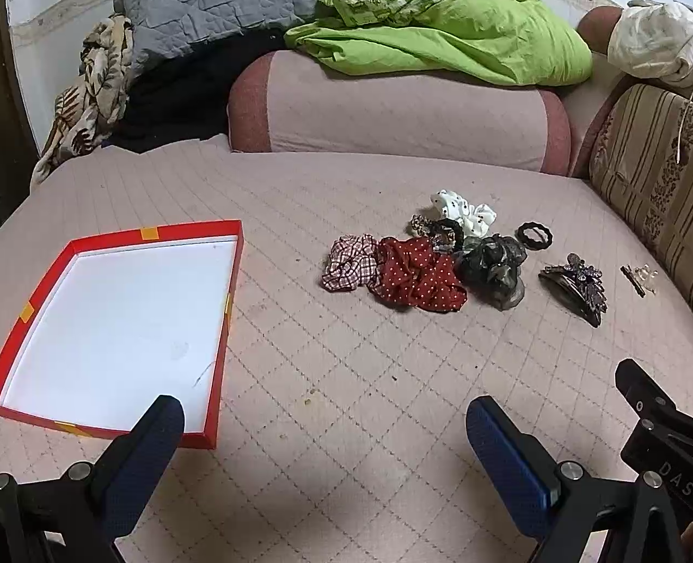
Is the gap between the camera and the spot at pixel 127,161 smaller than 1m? Yes.
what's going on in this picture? black robot grippers reach in over a pinkish quilted sofa that has a shallow red and white tray, a bunch of scrunchies and some hair clips on it, with bedding and clothes piled at the back.
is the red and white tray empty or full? it's empty.
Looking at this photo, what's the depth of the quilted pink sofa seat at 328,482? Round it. 0.20m.
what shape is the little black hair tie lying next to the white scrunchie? it's a round ring.
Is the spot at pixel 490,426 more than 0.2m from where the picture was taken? No.
